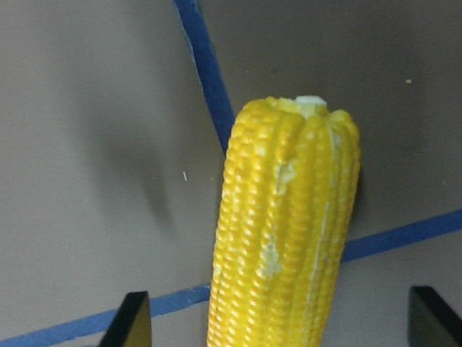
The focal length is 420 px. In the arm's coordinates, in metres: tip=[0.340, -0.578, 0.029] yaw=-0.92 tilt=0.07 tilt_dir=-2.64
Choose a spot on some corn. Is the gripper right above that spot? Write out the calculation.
Corn: pixel (283, 237)
Spot straight below the gripper: (275, 298)
Error right in the picture ≈ 0.002 m
Error up in the picture ≈ 0.027 m
Picture right, in the arm's axes = (cos(yaw), sin(yaw)) = (cos(-0.92), sin(-0.92)) = (0.606, -0.796)
Picture up, in the arm's axes = (-sin(yaw), cos(yaw)) = (0.796, 0.606)
Move = error right × picture right + error up × picture up = 0.002 × (0.606, -0.796) + 0.027 × (0.796, 0.606) = (0.023, 0.015) m
New position = tip + move = (0.340, -0.578) + (0.023, 0.015) = (0.363, -0.563) m
Length of the move = √(0.023² + 0.015²) = 0.027 m
Lined up (within 0.02 m)? 0.027 ≥ 0.02, so no
